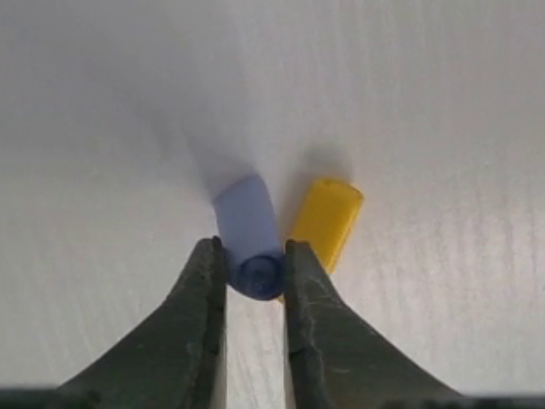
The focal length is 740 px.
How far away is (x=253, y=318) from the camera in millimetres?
180

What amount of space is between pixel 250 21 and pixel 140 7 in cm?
2.2

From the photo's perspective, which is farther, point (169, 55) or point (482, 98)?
point (482, 98)

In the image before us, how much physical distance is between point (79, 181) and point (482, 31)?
0.092 meters

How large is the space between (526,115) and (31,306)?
0.121 metres

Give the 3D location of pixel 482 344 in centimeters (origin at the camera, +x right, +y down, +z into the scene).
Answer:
(5.7, 3.8, 20.4)

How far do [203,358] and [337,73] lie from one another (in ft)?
0.278

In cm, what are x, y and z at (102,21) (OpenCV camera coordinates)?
(-3.2, -3.5, 13.9)

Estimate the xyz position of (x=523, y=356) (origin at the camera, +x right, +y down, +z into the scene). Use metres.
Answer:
(0.071, 0.043, 0.210)

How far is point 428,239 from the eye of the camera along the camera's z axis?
183 mm

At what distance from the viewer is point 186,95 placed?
5.90 inches

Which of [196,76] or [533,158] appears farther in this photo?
[533,158]

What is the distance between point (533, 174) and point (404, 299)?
45 mm

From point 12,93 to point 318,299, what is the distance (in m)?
0.074

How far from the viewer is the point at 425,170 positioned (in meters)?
0.173

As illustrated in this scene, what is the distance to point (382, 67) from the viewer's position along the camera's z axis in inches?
6.22

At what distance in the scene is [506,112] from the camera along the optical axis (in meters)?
0.172

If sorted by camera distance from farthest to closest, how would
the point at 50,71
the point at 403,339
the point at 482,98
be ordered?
the point at 403,339
the point at 482,98
the point at 50,71

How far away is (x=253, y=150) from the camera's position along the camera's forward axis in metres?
0.159

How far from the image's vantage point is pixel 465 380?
0.684 feet

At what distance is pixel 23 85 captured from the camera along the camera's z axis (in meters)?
0.140

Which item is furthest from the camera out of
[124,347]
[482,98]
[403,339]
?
[403,339]

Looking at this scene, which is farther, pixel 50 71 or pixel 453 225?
pixel 453 225
